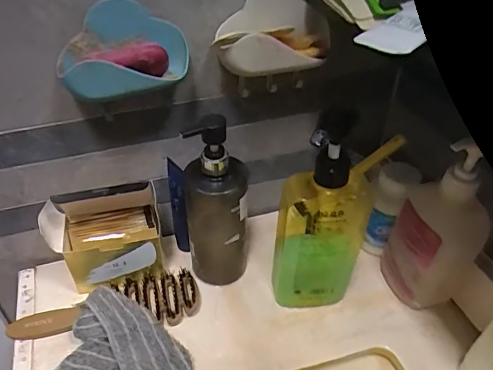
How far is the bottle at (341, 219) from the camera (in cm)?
42.6
